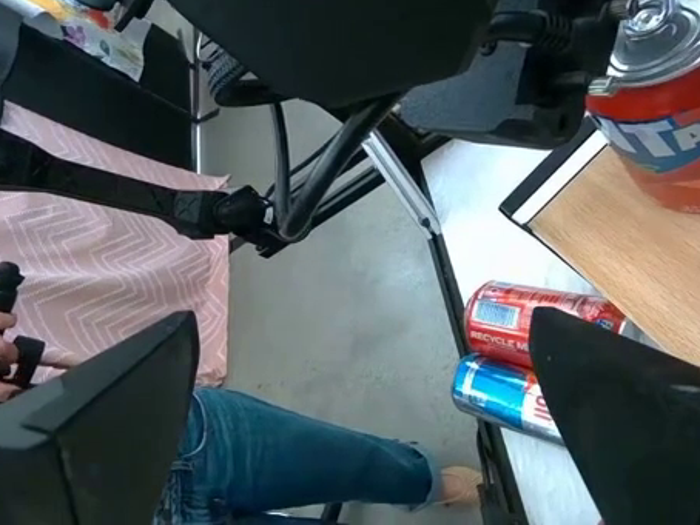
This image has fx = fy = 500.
I need to point straight at the blue-tabbed can at (497, 393). How much left/right, how much up/down, in centimeters?

12.7 cm to the right and 19.3 cm down should do it.

So is the red can at (503, 302) left of the fingers, or right of them?

Right!

Give me the depth of the red can at (503, 302). I need it in centimeters.

Its depth is about 40.2 cm.

how far ahead of the gripper tips is the blue-tabbed can at (497, 393) along its axis
I need it in centimeters.

About 23.5 cm, forward only.

